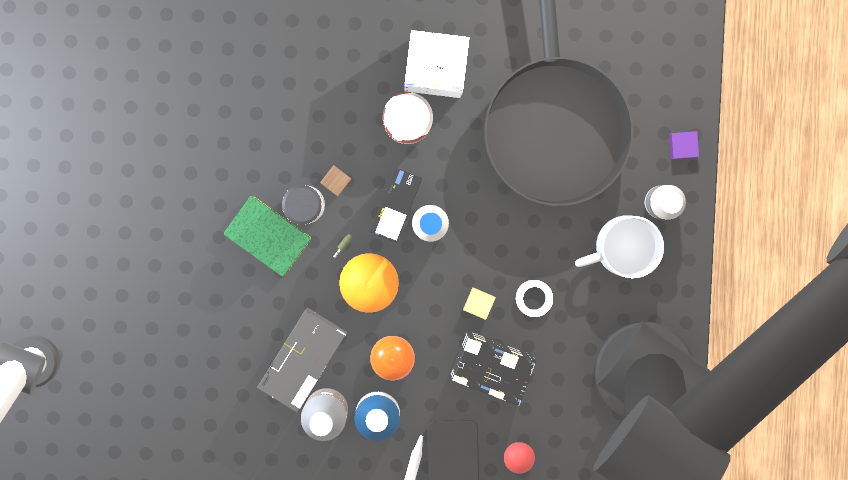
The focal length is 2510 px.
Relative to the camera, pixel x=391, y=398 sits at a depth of 342 centimetres.
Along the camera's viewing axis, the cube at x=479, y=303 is 344 centimetres out.
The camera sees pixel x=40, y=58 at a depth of 346 centimetres.
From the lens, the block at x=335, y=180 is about 344 centimetres away.
